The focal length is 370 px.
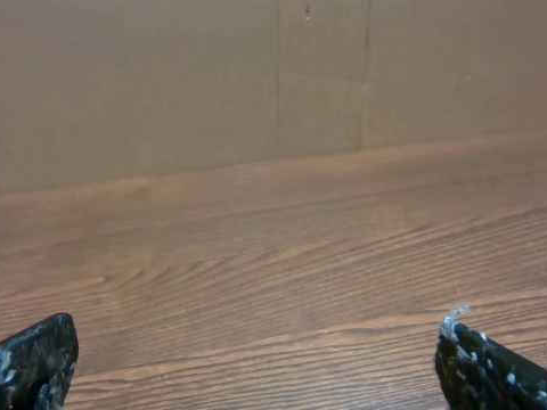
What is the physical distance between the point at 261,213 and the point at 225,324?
0.618 feet

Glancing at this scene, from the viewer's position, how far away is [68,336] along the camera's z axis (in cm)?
9.0

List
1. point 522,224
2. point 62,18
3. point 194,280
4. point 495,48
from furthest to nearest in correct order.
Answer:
point 495,48 > point 62,18 > point 522,224 > point 194,280

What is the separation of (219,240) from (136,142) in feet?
0.84

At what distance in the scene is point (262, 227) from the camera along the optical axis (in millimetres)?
452

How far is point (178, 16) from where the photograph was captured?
0.51 meters

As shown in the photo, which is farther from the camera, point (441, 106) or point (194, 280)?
point (441, 106)

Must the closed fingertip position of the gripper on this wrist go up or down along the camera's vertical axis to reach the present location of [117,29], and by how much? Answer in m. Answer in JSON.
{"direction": "up", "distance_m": 0.277}

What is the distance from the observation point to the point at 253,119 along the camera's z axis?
60.4 centimetres

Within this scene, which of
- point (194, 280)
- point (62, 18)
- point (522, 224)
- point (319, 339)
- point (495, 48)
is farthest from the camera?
point (495, 48)

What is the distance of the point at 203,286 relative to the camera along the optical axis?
363mm

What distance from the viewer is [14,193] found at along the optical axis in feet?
1.85

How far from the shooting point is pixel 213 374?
278 mm

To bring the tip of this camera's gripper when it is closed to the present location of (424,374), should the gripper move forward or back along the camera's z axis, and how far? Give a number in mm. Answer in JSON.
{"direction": "forward", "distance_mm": 178}

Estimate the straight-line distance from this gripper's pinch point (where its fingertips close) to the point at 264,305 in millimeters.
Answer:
250

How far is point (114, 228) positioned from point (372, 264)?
31.4 cm

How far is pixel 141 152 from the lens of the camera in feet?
1.93

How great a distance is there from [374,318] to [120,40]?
0.48 m

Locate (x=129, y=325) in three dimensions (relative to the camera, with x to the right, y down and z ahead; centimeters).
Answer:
(-12.8, 10.7, 32.3)

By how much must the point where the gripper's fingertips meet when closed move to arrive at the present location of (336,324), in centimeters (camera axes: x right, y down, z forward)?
(5.8, 6.8, 22.2)

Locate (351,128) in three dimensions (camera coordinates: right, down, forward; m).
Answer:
(0.136, -0.134, 0.652)

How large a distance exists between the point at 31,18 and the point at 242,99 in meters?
0.30

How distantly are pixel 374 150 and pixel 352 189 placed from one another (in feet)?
0.51

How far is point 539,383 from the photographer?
0.213ft

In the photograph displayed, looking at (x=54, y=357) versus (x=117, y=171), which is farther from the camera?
(x=117, y=171)

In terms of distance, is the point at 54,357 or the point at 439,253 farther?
the point at 439,253

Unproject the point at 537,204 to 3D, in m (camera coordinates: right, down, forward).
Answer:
(0.335, -0.001, 0.477)
